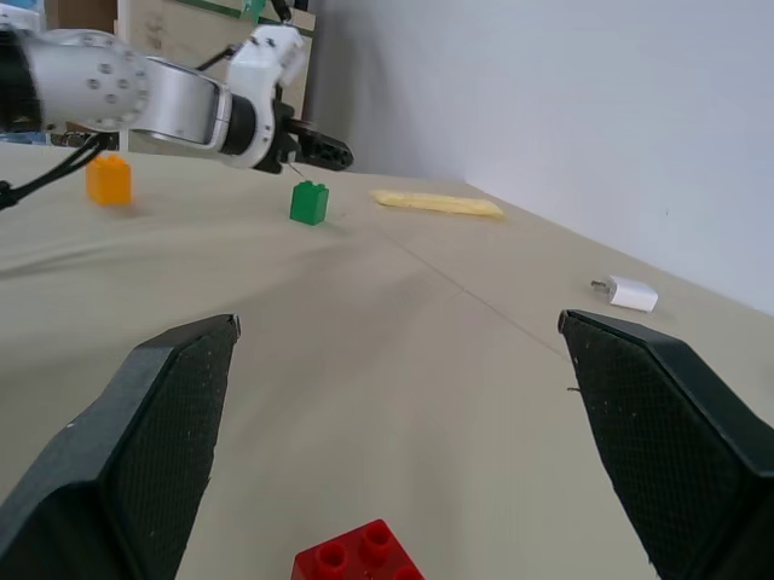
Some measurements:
Suppose this picture is shown in an ordinary, unmirrored preview. Does the red cube at pixel (364,555) appear on the right or left side of the orange-yellow cube at pixel (109,174)?
Answer: right
Would the centre of the photo get closer to the orange-yellow cube at pixel (109,174) if the orange-yellow cube at pixel (109,174) were nudged slightly rightward?
Answer: yes
If a cord tied at the lens exactly reached the red cube at pixel (364,555), would it be too short for the green cube at pixel (310,198)?
Answer: yes
